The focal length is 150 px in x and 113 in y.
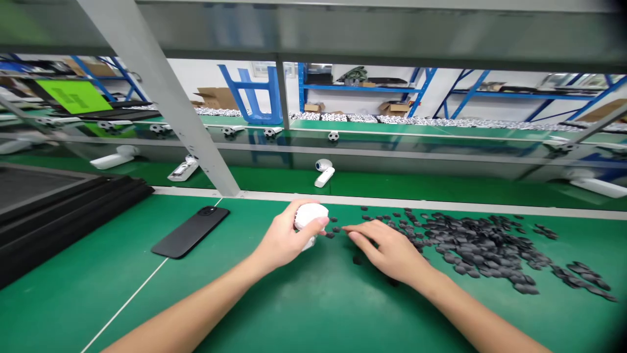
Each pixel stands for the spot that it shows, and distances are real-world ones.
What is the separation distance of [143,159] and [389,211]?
1.07 meters

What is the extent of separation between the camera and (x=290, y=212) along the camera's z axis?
245 mm

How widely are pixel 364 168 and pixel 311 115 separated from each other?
1.96 metres

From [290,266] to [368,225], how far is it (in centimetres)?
19.4

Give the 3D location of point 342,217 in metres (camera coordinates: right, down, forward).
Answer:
(0.065, 0.138, 0.403)

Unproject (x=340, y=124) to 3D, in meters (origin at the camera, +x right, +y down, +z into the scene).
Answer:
(0.316, -0.998, 2.167)

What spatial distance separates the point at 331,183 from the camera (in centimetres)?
54.1

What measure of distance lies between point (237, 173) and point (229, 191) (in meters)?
0.47

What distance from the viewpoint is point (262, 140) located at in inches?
59.91

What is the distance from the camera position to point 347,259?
31.0 centimetres

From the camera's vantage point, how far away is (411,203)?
1.496 feet

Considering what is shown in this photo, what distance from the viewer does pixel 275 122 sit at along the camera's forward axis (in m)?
1.12

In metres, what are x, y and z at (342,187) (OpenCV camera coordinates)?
(0.082, 0.043, 0.518)

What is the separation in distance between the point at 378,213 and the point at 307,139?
752mm

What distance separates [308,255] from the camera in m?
0.32

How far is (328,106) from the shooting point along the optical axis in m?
2.72

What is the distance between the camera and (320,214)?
9.67 inches

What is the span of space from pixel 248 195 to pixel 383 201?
405 mm
